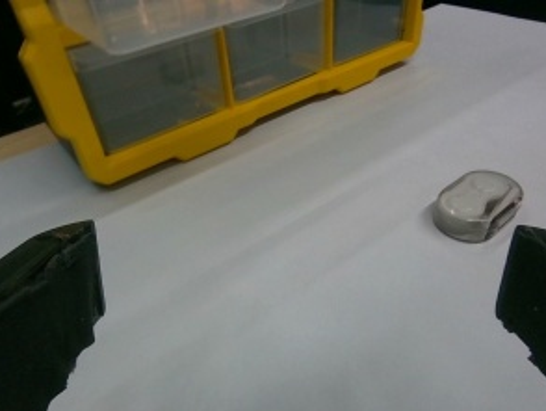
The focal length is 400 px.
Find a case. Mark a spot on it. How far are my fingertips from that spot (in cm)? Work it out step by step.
Where the fingertips would meet: at (296, 250), depth ≈ 11.4 cm
Case: at (478, 203), depth ≈ 26.1 cm
Forward = object depth - fingertip depth = 26.1 - 11.4 = 14.7 cm
Right of the fingertips ≈ 13.1 cm
Down from the fingertips ≈ -2.0 cm
Straight-line distance = √(forward² + right² + down²) = √(14.7² + 13.1² + (-2.0)²) = 19.8 cm
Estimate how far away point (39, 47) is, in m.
0.245
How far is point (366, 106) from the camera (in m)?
0.404
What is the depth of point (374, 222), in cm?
27.8
